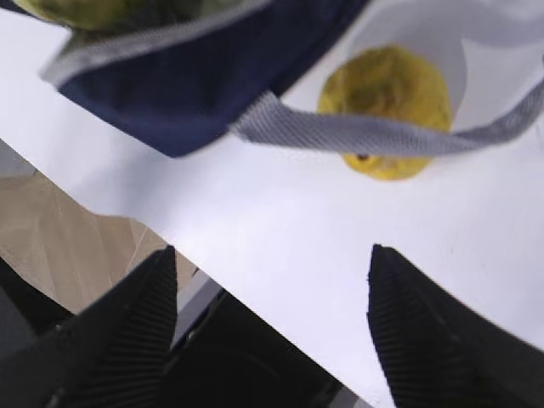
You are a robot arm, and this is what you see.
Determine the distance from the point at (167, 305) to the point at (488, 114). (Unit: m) 0.248
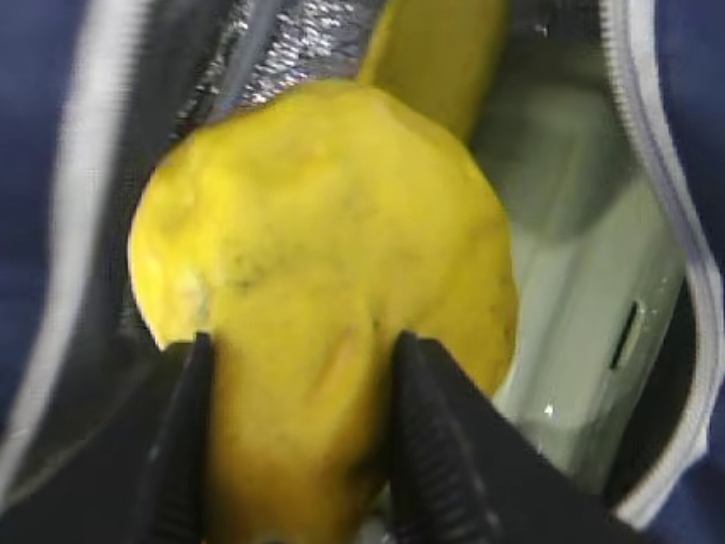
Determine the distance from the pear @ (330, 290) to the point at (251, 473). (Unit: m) 0.024
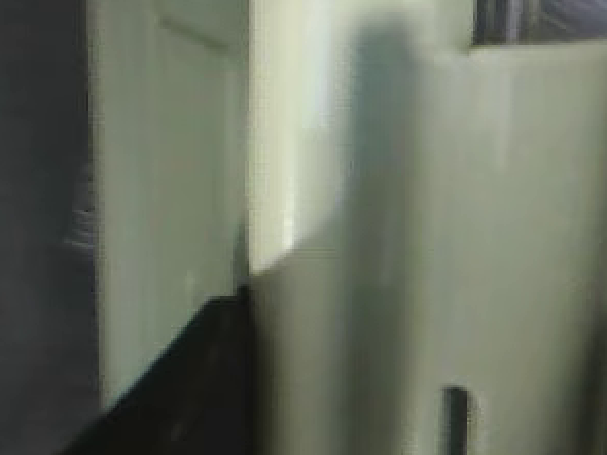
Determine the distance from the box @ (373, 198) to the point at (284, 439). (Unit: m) 0.030
